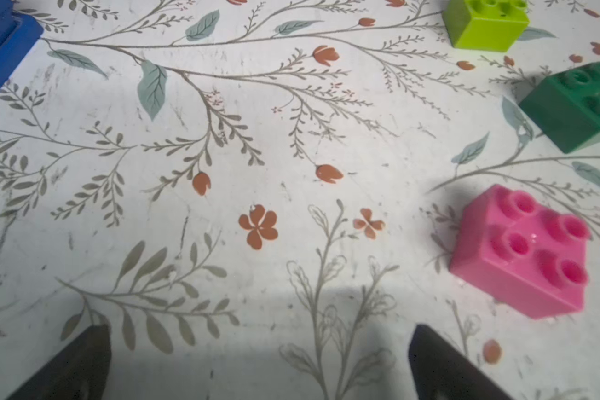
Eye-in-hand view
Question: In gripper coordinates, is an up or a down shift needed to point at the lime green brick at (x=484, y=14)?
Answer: Go up.

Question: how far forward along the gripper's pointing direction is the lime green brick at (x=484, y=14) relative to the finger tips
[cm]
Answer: 12.5 centimetres from the fingertips.

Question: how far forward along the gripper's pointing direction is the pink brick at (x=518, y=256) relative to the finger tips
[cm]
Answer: 1.4 centimetres from the fingertips.

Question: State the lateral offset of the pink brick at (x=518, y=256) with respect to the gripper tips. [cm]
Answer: I'd say 8.5 centimetres right.

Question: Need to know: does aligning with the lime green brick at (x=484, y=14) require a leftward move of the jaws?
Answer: No

